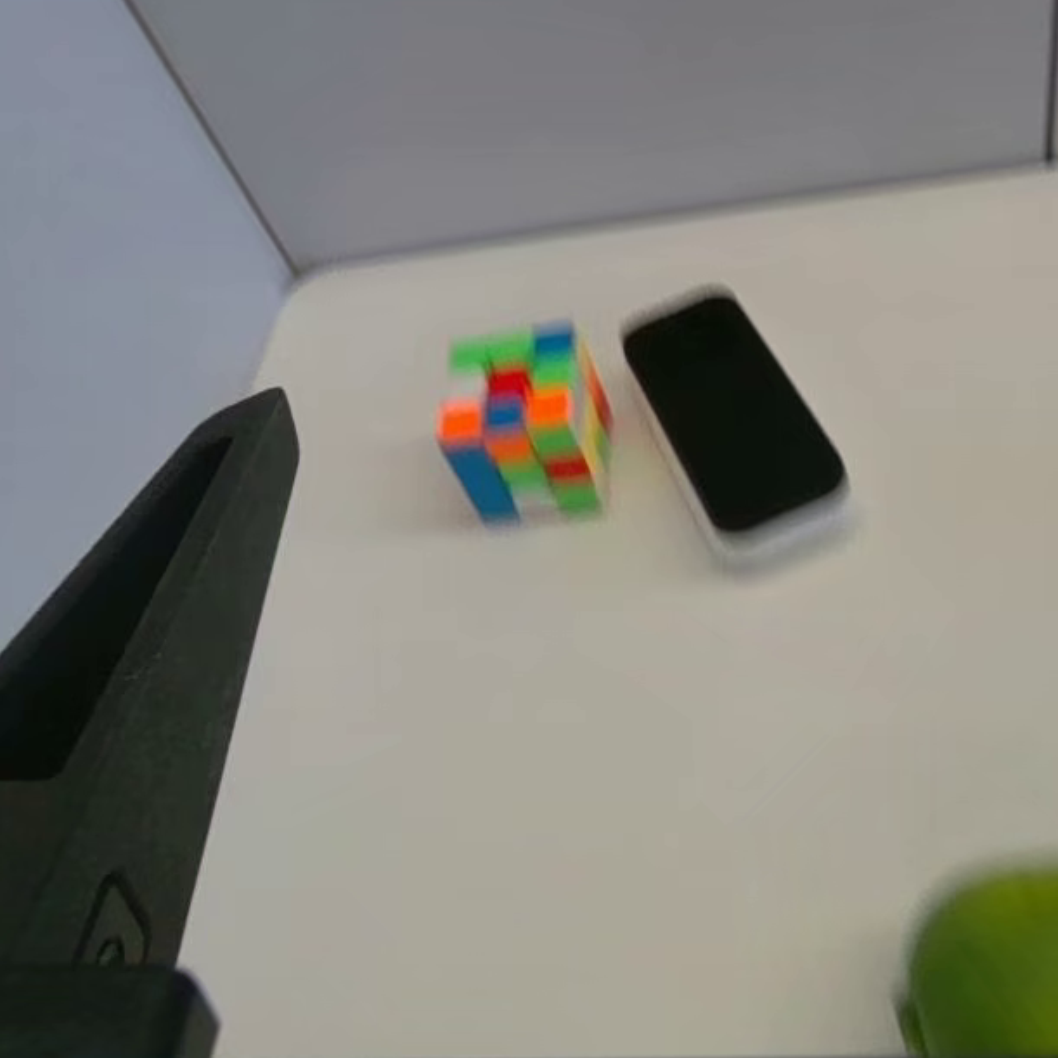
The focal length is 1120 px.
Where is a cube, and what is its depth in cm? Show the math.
Location: (527, 418)
Opposite edges: (518, 330), (532, 517)
Span in the image = sqrt((532 - 518)^2 + (517 - 330)^2) = 188 px
Actual span ≈ 8.0 cm
Distance from the camera = focal length * actual span / span in the image = 1120 * 8.0 / 188 = 47.7 cm
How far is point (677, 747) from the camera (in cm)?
40.6
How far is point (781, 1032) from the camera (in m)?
0.34
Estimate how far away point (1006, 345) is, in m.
0.49
